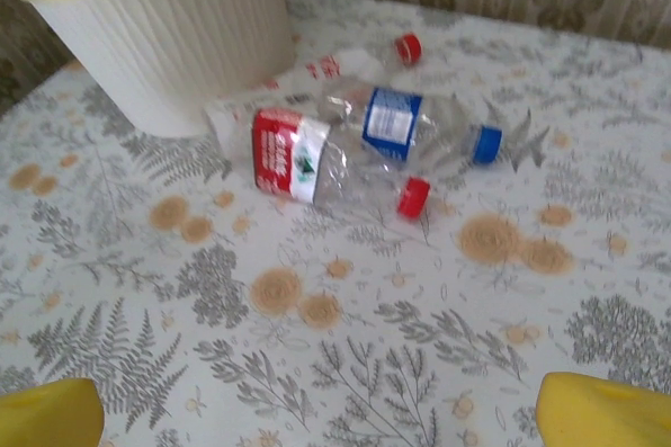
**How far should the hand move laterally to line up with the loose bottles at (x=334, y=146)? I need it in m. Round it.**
Right 0.02 metres.

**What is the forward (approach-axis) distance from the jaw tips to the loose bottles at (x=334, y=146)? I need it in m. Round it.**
Approximately 0.28 metres.

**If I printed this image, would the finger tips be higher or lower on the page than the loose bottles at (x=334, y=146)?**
Lower.

